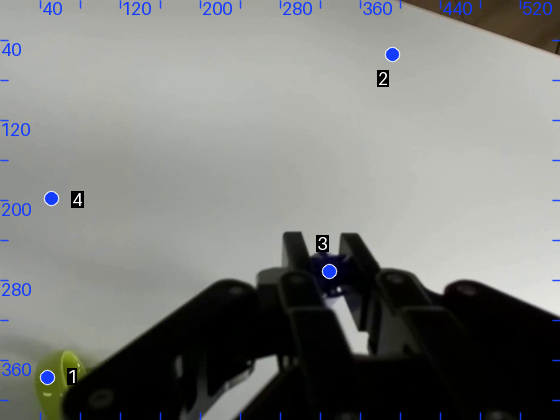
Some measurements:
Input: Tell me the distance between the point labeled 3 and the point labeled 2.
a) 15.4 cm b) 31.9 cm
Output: b)
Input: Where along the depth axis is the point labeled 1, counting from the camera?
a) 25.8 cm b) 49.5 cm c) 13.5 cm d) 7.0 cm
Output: a)
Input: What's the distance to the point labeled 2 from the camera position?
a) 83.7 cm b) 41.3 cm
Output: b)
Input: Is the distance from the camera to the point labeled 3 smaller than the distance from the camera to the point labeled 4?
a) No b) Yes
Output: b)
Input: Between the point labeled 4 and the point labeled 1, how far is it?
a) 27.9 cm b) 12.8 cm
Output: b)
